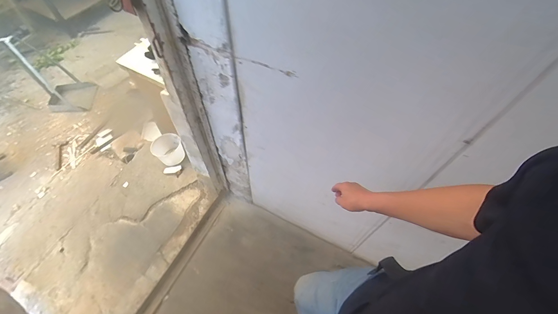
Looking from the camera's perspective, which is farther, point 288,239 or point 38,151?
point 38,151

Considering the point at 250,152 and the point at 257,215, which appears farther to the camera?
the point at 257,215

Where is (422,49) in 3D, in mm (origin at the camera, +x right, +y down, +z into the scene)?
(241, -181, 454)

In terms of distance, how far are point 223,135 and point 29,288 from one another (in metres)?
1.308

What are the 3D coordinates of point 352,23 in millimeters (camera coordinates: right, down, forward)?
(126, -227, 458)

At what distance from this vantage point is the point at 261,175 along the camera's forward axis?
3.868ft

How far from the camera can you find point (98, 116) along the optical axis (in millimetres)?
2226

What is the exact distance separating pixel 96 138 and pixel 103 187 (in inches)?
24.93

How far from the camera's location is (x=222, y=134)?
1.040 metres

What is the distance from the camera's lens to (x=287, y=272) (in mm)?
1376

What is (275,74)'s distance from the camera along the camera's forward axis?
2.252ft

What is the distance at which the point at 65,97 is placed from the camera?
2149 mm

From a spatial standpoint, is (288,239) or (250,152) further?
(288,239)

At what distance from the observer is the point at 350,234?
123.6cm

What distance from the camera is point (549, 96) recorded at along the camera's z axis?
1.454 ft

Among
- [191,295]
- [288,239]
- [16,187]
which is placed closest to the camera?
[191,295]

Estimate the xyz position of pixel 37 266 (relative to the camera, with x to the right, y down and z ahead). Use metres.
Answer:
(-1.266, 0.572, 1.411)

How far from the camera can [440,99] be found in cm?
54.2

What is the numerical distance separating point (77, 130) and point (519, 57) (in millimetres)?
2573

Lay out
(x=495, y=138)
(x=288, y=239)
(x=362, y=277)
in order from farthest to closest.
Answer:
(x=288, y=239), (x=362, y=277), (x=495, y=138)

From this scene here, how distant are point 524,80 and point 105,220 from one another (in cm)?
181.9

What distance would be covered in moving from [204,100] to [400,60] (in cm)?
62.9

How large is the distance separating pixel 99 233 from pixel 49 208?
508 millimetres
